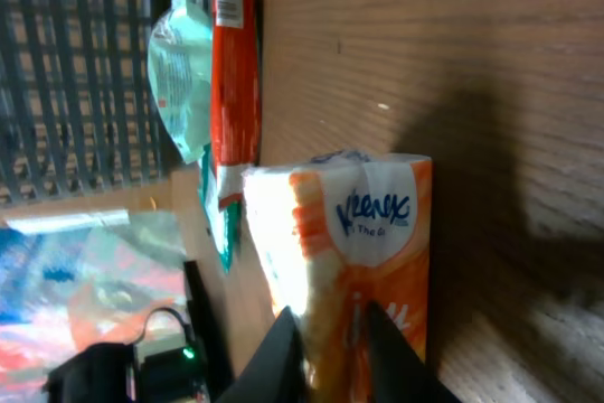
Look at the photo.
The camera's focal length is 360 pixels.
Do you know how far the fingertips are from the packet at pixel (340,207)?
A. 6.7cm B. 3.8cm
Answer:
B
